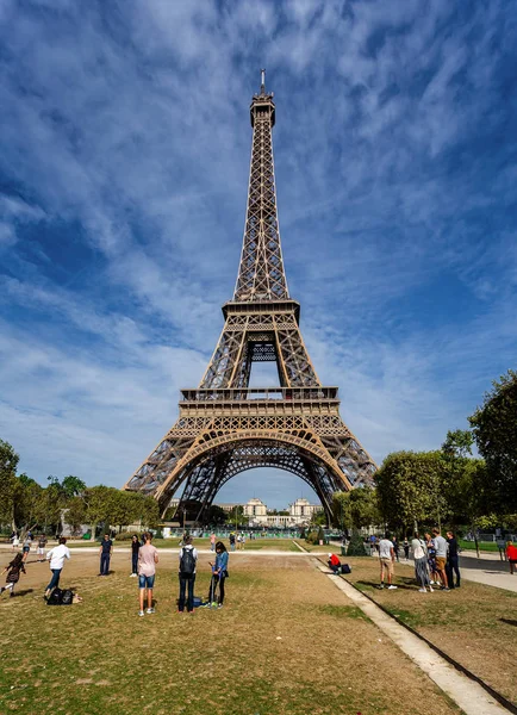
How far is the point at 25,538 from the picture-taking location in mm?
43812

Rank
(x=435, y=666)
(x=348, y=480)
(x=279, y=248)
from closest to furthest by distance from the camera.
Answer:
1. (x=435, y=666)
2. (x=348, y=480)
3. (x=279, y=248)

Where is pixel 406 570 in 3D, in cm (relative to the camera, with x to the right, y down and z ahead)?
(706, 1012, 2067)

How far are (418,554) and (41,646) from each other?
11.0 meters

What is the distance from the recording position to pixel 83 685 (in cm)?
566

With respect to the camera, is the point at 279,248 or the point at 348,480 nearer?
the point at 348,480

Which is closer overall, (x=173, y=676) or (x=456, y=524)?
(x=173, y=676)

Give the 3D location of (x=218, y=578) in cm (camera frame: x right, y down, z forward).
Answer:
(-103, 568, 1116)

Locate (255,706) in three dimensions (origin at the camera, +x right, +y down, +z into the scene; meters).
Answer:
(-0.04, 4.10, 5.11)

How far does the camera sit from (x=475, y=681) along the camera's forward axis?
6.02 meters

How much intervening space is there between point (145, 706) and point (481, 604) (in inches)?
388

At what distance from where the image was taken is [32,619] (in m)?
9.45

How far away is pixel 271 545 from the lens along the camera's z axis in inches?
1623

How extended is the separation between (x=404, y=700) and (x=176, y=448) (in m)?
43.4

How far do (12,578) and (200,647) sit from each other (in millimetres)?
7256

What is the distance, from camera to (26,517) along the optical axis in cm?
5247

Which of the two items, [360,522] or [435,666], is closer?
[435,666]

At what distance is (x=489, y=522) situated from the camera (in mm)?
35344

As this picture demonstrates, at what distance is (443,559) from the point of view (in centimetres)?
1452

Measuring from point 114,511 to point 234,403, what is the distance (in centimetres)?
1700

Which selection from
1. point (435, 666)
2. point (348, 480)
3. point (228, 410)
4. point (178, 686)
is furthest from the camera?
point (228, 410)

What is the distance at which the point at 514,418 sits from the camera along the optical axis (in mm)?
22203

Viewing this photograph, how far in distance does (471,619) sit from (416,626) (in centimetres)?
162
